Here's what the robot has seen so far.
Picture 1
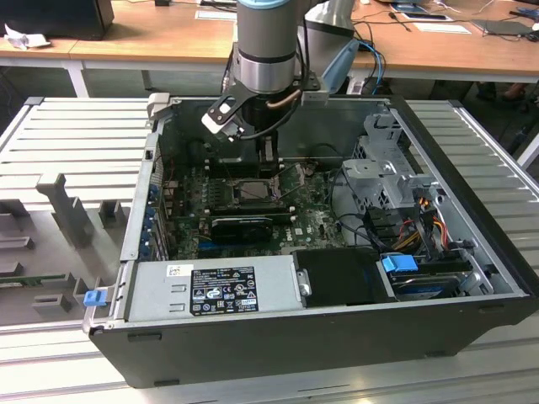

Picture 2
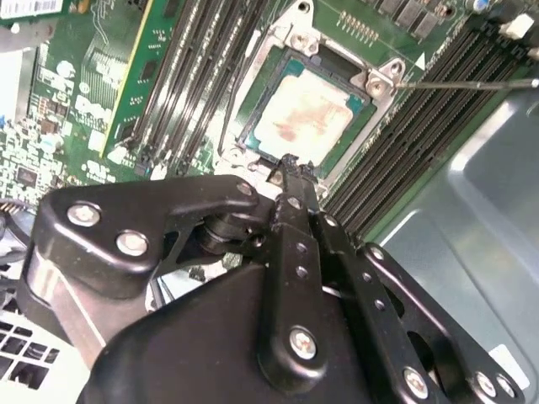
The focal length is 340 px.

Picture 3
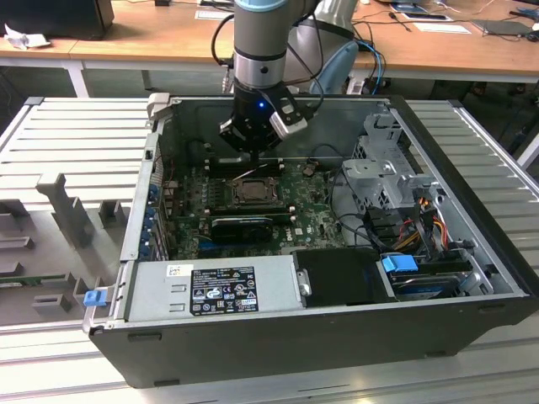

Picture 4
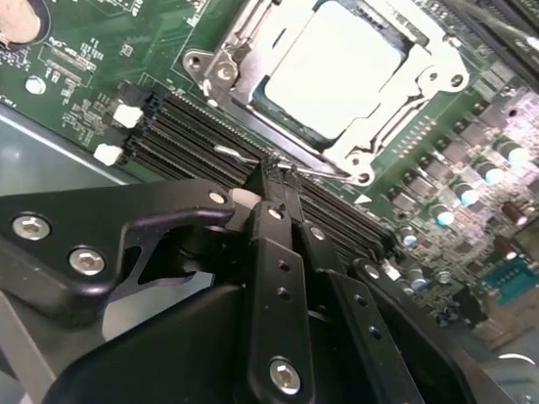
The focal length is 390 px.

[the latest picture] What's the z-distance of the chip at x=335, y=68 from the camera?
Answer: 151 mm or so.
